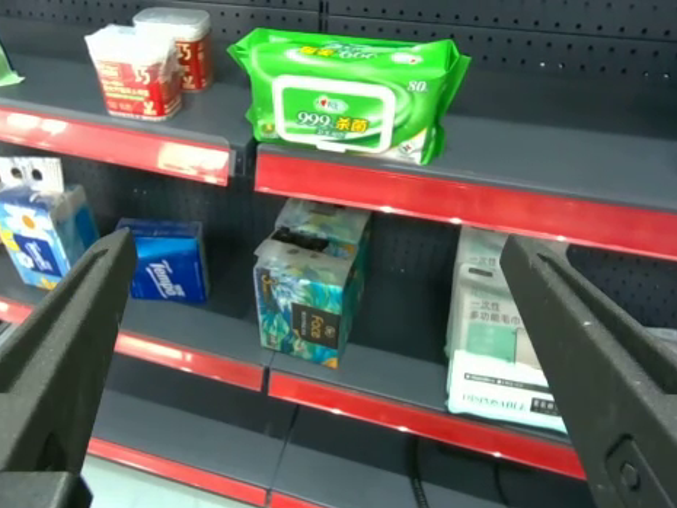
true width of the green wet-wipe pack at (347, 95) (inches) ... 4
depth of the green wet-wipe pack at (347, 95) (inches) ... 17
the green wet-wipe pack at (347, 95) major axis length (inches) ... 7
